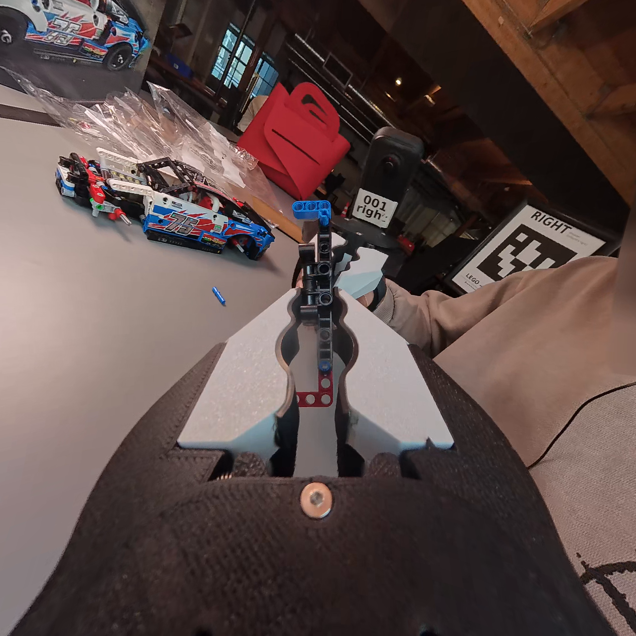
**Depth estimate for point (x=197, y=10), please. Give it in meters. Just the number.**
3.483

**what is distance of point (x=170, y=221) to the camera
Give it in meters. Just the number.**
0.317

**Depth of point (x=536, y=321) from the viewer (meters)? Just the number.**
0.301

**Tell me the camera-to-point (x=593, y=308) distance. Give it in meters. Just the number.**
0.271

